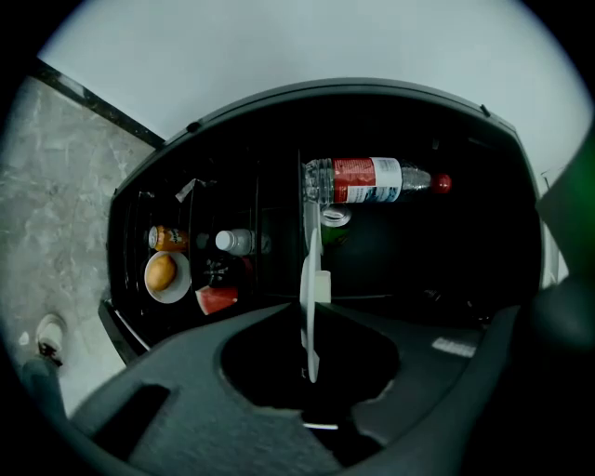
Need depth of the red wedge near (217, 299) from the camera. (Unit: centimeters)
22.9cm.
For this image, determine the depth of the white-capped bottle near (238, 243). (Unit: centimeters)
29.4cm.
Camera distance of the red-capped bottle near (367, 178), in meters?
0.160m.
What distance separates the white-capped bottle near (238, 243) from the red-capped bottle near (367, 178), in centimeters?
27.2cm.
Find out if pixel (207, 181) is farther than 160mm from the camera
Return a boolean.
True
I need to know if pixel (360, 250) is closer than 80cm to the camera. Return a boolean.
True
